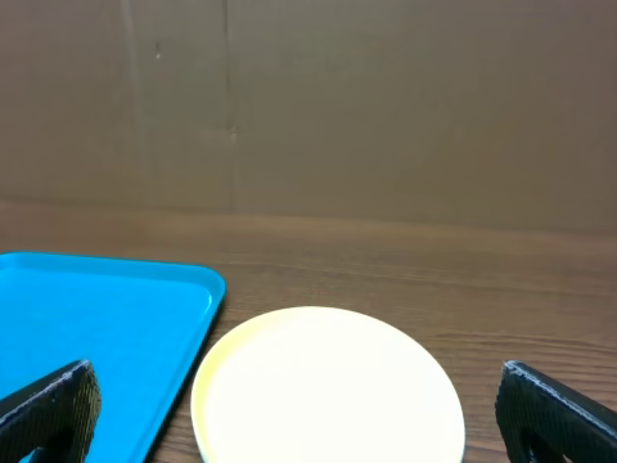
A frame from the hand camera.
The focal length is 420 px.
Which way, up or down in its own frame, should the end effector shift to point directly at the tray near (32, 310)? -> You'd move down.
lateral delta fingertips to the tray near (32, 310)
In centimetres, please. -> Around 26.5 cm left.
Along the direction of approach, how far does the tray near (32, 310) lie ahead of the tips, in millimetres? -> The tray near (32, 310) is 269 mm ahead.
